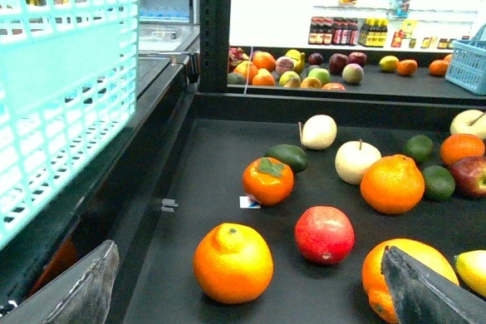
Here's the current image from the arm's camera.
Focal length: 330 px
> Sideways move to line up with the light blue plastic lattice basket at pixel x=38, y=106, please. Answer in m. Round it.
For the light blue plastic lattice basket: 0.14m left.
> my fingertips and the knobbed round orange citrus, less than 0.16m apart? Reply YES or NO.
NO
> What advance is still needed to bring the fingertips level with the round red pomegranate-like fruit? Answer in m. Round it.
0.29m.
> Should the TCP slide left or right to align with the round red pomegranate-like fruit?
Right for the round red pomegranate-like fruit.
